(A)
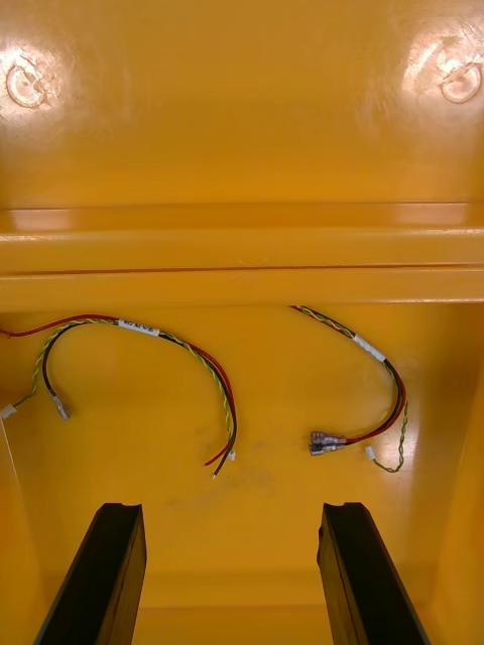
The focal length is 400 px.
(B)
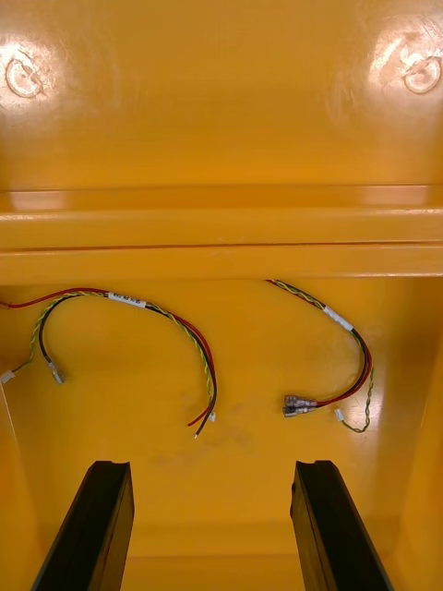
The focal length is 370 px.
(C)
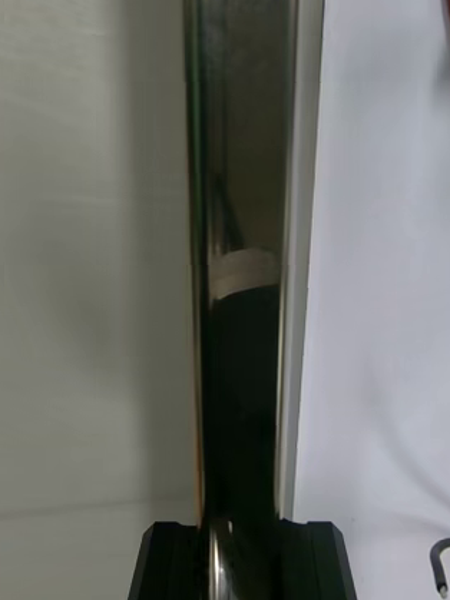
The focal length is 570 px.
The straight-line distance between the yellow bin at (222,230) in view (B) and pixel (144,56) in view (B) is 10.7 cm.
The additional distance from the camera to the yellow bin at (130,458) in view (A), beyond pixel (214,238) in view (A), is 10.9 cm.
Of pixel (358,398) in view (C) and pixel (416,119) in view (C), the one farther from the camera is pixel (358,398) in view (C).
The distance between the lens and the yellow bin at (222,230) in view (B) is 15.2 cm.
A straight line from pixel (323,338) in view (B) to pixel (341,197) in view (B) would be 9.3 cm long.
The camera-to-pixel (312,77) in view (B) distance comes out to 18.8 cm.
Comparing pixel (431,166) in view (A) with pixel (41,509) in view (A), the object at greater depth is pixel (41,509) in view (A).
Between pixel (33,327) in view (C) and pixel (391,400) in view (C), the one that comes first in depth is pixel (33,327) in view (C).
